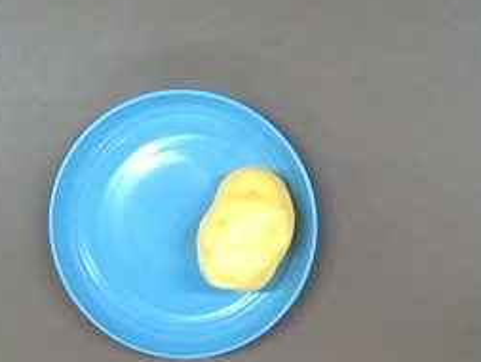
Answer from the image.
Q: Would someone be mistaken to describe the small lumpy yellow potato at <244, 235> as bigger than the round blue plate at <135, 187>?
A: no
B: yes
A: B: yes
Q: If the image centre were the origin and the x-axis pointed left, would the round blue plate at <135, 187>'s x value be negative or positive?
A: negative
B: positive
A: B: positive
Q: Does the round blue plate at <135, 187> need a bigger clear spot on the shelf than the small lumpy yellow potato at <244, 235> before the robot sets it down?
A: no
B: yes
A: B: yes
Q: Should a rope on the round blue plate at <135, 187> be pulled leftwards to centre it in the frame?
A: yes
B: no
A: B: no
